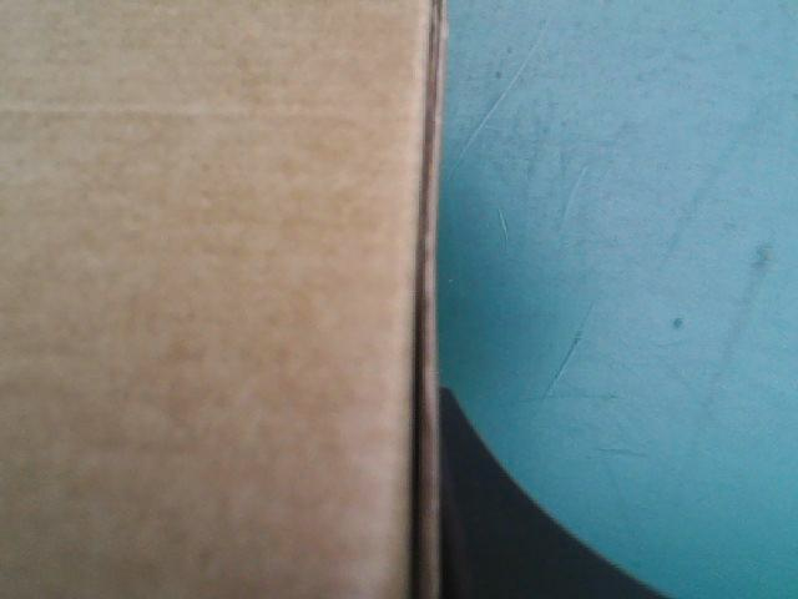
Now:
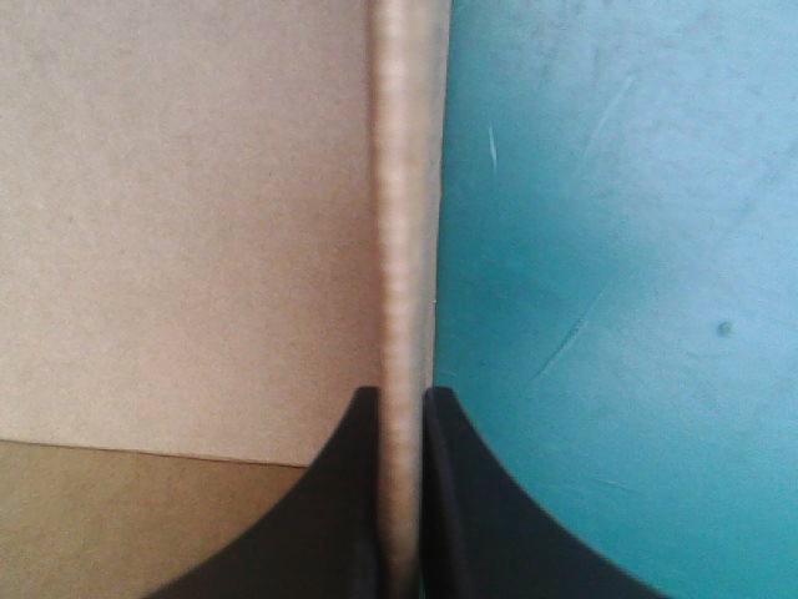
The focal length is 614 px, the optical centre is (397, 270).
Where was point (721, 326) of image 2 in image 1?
[675, 322]
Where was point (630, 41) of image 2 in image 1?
[579, 146]
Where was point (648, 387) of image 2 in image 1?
[635, 374]
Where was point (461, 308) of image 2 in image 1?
[495, 335]
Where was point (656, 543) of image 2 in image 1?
[665, 495]
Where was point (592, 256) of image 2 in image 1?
[580, 285]
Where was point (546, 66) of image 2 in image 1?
[528, 166]
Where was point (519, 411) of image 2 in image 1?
[547, 406]
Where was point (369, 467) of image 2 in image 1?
on the gripper
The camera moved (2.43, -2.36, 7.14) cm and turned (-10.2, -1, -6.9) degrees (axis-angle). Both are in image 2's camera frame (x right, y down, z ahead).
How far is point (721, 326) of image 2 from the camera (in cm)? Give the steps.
In image 1: (675, 322)
Lens distortion: small
With the camera's turn undone = (675, 322) rotated by (10.2, 1, 6.9) degrees = (685, 247)
Disparity in y = 247 - 326 = -79 px
Pixels from centre = 247 - 270 = -23 px
Depth = (focal length × move down - pixels from centre × move ahead) / disparity = (614 × (-2.36) - (-23) × 7.14) / (-79) = (-1449.04 - (-164.22)) / (-79) = -1284.82 / (-79) = 16.3 cm
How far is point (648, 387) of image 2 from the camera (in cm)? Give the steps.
In image 1: (635, 374)
Lens distortion: small
With the camera's turn undone = (635, 374) rotated by (10.2, 1, 6.9) degrees = (635, 292)
Disparity in y = 292 - 387 = -95 px
Pixels from centre = 292 - 270 = 22 px
Depth = (focal length × move down - pixels from centre × move ahead) / disparity = (614 × (-2.36) - 22 × 7.14) / (-95) = (-1449.04 - 157.08) / (-95) = -1606.12 / (-95) = 16.9 cm
